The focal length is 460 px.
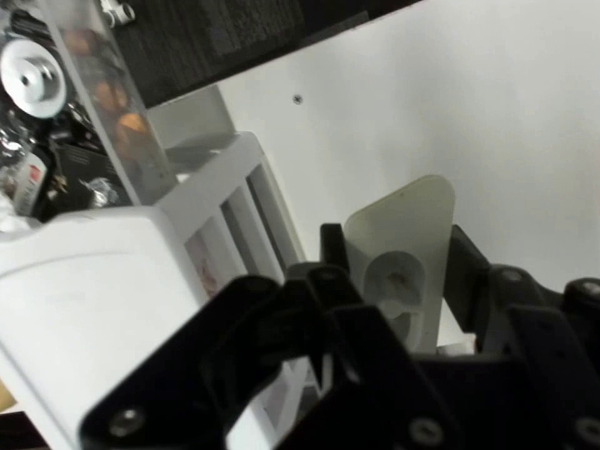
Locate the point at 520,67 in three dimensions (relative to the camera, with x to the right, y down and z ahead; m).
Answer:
(0.157, -0.112, 0.325)

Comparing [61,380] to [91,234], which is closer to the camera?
[91,234]

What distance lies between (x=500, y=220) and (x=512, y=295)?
28.1 cm

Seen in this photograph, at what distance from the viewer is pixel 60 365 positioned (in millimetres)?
309

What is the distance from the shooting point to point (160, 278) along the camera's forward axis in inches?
10.00

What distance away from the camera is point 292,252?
0.415 m

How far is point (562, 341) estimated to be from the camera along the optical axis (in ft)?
0.298

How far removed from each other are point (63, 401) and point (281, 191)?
0.751 feet

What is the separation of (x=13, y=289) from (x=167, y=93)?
1.043 meters

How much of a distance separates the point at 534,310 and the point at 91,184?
0.862 feet

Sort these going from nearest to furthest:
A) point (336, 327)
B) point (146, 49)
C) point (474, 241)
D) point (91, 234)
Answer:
point (336, 327)
point (91, 234)
point (474, 241)
point (146, 49)

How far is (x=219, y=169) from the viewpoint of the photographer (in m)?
0.316

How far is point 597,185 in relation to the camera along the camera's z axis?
1.135 feet

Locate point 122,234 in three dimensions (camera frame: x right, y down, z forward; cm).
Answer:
(-9.4, 0.5, 24.4)

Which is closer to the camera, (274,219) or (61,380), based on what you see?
(61,380)

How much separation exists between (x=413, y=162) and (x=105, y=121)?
23.1 cm

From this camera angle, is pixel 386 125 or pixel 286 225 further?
pixel 286 225

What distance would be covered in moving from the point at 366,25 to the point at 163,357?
0.307 metres

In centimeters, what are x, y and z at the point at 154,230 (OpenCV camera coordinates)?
(-7.5, 0.3, 23.9)

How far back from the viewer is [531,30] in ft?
1.030

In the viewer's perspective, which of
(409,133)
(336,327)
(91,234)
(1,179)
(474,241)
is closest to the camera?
(336,327)

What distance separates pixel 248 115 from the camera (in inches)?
15.01

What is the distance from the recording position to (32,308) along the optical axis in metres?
0.289
